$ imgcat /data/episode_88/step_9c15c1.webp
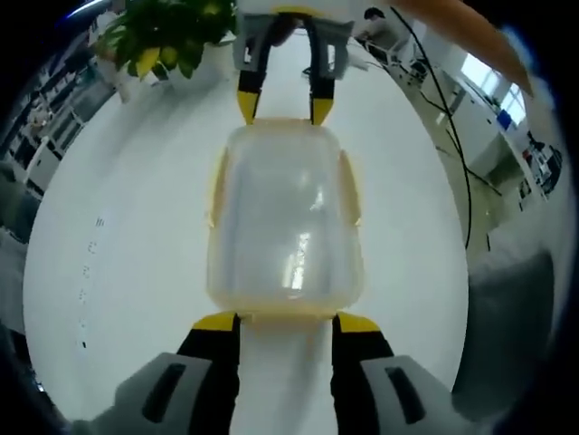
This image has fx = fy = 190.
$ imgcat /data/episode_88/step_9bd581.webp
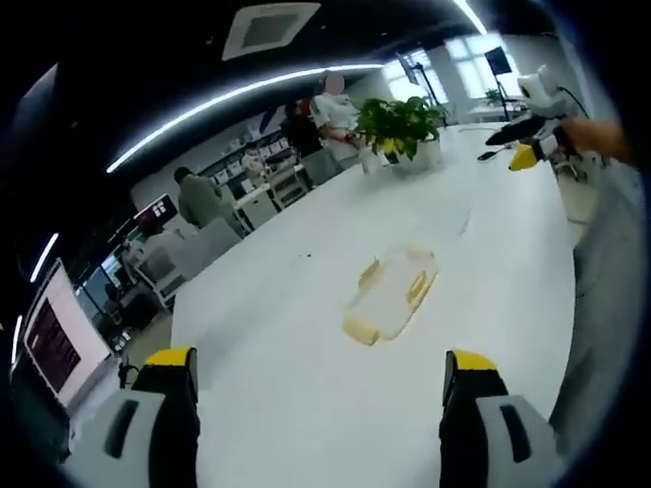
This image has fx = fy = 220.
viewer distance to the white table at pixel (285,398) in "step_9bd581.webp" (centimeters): 25.2
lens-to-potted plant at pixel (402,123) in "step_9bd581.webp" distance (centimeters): 61.6
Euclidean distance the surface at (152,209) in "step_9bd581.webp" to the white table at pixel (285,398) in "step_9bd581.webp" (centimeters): 328.5
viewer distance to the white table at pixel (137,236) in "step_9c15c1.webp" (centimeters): 19.6
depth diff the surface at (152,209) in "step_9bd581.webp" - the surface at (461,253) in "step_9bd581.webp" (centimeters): 202.2
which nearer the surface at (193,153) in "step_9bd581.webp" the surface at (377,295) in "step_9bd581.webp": surface at (377,295) in "step_9bd581.webp"
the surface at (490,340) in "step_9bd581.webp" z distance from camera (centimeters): 18.2
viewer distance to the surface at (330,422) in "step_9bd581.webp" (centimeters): 19.9
